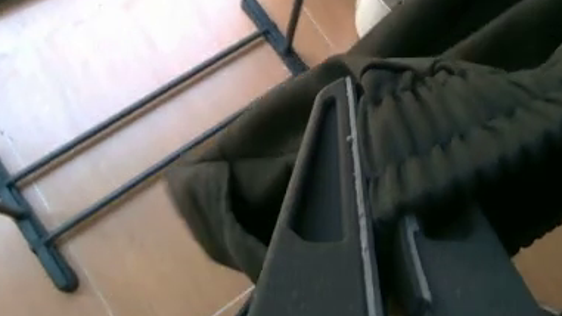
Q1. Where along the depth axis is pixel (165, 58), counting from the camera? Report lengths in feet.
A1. 4.3

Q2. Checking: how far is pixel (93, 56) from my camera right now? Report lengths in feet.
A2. 4.2

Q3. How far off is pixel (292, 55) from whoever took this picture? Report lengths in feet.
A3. 4.4

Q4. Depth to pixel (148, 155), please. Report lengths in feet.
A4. 4.1

